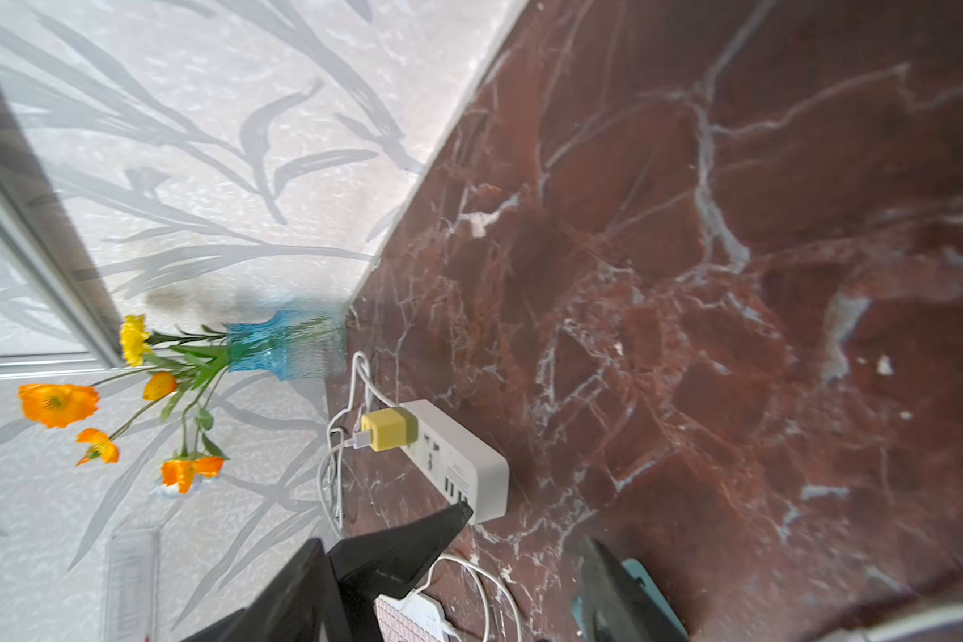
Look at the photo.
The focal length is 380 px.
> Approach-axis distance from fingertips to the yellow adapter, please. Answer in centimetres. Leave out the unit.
23.3
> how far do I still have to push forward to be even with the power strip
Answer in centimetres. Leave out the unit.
17.5
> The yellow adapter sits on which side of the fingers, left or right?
left
